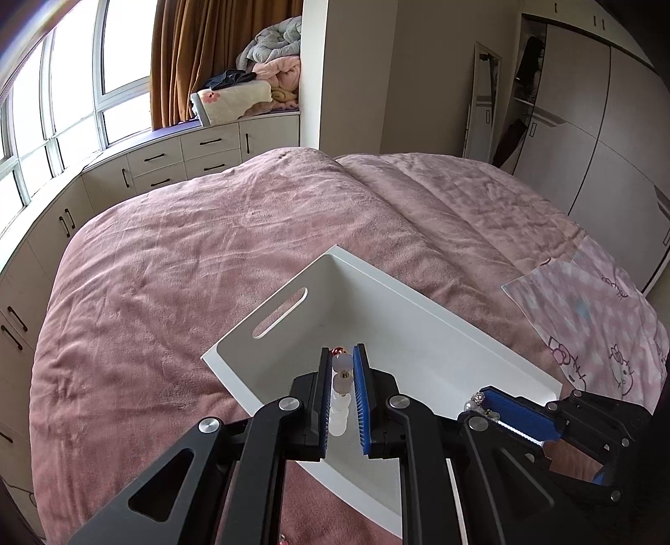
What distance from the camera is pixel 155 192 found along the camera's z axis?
0.538 metres

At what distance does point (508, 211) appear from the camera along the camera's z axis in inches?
26.39

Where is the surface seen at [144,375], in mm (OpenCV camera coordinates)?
(-256, 113, 257)

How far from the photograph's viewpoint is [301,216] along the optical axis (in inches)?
17.76

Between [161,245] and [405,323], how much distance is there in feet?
1.523

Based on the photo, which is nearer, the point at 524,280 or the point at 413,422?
the point at 413,422

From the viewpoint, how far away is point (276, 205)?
0.486m

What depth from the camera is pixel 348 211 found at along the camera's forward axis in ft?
1.423

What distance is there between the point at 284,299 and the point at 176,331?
18.2cm

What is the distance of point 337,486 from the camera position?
14.1cm

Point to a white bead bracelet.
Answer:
(341,403)

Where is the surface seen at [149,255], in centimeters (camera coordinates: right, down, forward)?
(-36.0, -6.5, 39.3)

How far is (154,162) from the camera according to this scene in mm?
1090

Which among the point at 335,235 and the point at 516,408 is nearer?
the point at 516,408

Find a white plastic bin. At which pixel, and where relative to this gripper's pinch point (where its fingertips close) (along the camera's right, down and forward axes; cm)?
(419,336), offset (8.7, 1.4, 13.0)

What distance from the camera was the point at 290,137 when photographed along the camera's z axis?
54.75 inches

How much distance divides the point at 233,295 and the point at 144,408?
21.1 centimetres

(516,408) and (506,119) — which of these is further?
(506,119)

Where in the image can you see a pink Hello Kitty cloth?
(595, 319)

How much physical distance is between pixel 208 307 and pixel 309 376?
0.295m
